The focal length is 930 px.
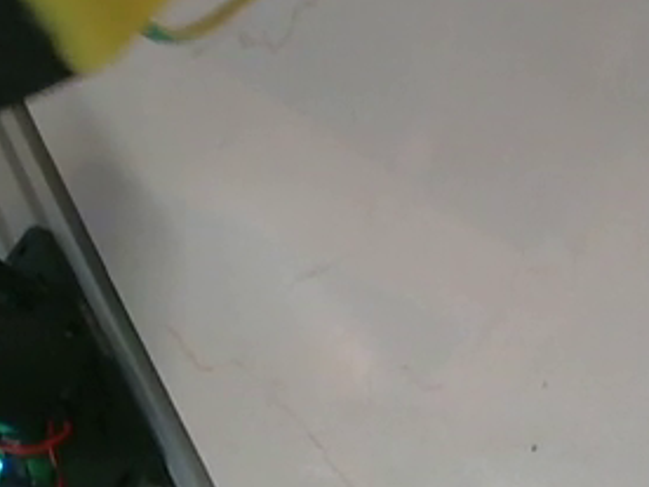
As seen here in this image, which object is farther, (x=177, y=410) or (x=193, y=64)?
(x=193, y=64)

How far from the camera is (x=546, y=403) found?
0.314m

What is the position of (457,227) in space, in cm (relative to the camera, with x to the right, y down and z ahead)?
(5.3, -0.6, 36.5)

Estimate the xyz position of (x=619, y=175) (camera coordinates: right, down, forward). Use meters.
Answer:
(0.106, -0.025, 0.323)

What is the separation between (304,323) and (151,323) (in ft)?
0.338

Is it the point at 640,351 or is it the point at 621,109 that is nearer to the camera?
the point at 640,351

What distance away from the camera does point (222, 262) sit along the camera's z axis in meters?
0.453

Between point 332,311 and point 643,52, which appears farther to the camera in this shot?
point 332,311

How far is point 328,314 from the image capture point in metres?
0.396

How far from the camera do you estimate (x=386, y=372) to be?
366mm

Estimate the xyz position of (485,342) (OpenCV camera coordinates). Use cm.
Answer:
(6.0, 3.7, 33.9)

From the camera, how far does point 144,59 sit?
55.5cm

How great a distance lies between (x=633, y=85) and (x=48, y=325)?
309 mm

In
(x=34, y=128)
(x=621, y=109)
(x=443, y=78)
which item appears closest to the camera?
(x=621, y=109)

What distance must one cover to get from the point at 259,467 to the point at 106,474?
9.3cm

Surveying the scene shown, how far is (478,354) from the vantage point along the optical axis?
339 millimetres

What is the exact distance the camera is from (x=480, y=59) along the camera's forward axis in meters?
0.384

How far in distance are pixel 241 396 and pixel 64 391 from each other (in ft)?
0.348

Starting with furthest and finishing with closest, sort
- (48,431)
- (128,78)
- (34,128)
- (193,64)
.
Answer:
(34,128)
(128,78)
(193,64)
(48,431)

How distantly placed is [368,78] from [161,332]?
0.160m

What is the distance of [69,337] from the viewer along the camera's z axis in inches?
19.02

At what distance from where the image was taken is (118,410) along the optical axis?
46.0 centimetres

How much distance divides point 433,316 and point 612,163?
9.0 centimetres
